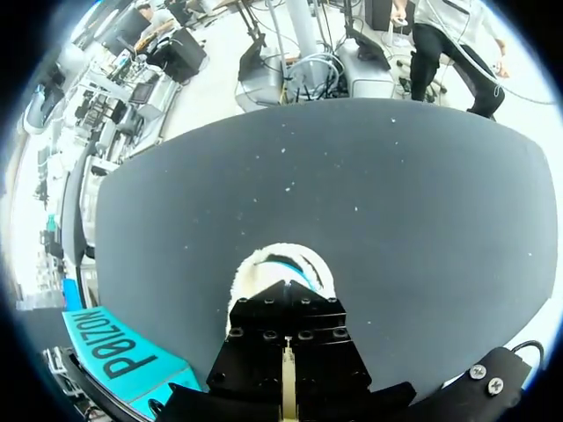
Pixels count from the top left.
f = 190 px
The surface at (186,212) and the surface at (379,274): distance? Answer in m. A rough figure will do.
0.22 m
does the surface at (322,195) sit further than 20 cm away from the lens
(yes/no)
no
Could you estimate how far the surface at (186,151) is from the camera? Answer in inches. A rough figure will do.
9 in
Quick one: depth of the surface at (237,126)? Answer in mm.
201 mm
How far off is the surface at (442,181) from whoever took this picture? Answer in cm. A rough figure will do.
14 cm
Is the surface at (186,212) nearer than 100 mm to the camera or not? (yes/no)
no
